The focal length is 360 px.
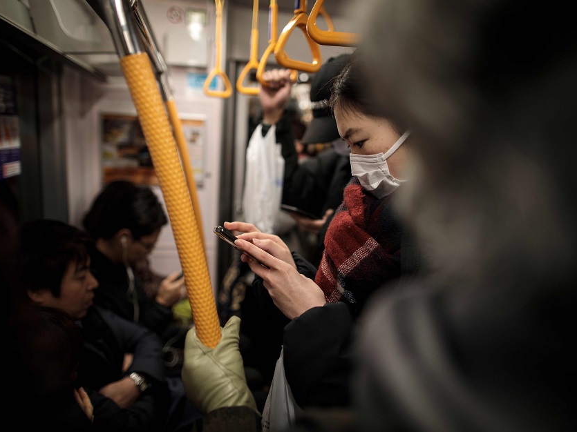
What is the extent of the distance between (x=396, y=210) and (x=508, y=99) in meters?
0.35

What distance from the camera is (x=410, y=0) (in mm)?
320

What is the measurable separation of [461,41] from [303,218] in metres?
1.48

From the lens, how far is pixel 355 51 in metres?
0.56

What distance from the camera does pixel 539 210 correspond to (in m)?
0.28

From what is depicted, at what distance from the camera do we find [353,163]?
75 centimetres

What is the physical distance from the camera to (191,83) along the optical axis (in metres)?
2.32

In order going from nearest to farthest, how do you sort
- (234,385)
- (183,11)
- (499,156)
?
(499,156) → (234,385) → (183,11)

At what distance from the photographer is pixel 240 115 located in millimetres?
2459

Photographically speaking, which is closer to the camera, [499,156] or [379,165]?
[499,156]

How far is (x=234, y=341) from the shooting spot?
78 cm

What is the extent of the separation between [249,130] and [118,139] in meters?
0.86

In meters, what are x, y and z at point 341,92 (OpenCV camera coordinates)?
(0.11, -0.25, 0.72)

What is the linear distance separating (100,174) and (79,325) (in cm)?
139

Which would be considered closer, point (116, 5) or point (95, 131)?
point (116, 5)

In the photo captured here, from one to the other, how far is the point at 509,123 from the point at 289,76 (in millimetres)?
1161

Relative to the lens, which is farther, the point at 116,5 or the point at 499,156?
the point at 116,5

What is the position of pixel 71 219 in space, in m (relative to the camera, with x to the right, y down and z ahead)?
(-1.29, 0.02, 2.14)

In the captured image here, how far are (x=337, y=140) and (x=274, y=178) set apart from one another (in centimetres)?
41

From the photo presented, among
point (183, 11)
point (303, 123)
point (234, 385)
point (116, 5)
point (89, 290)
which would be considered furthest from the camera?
point (303, 123)

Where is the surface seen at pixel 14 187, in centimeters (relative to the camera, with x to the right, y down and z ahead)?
(-120, -13, 156)

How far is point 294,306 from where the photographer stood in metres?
0.64

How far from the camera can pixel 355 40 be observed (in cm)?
45
